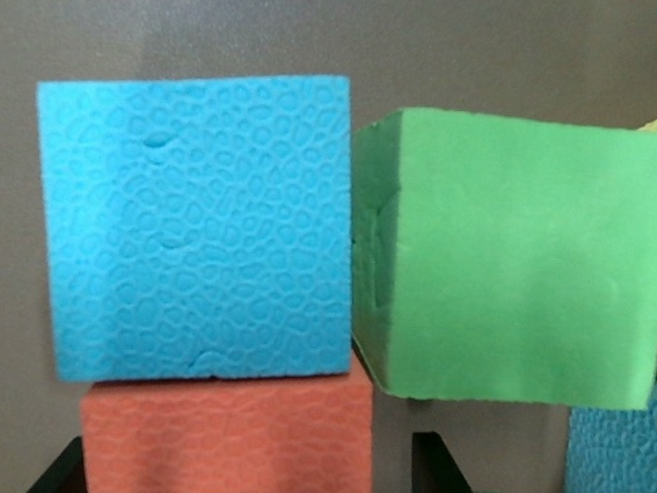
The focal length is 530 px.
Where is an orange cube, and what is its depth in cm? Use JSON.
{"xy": [229, 476], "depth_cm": 10.6}
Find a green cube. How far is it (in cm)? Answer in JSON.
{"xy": [507, 260], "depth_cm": 10.8}
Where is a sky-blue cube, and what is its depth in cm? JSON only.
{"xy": [194, 228], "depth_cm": 10.2}
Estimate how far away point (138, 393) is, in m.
0.10
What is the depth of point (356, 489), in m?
0.11
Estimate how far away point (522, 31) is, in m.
0.16
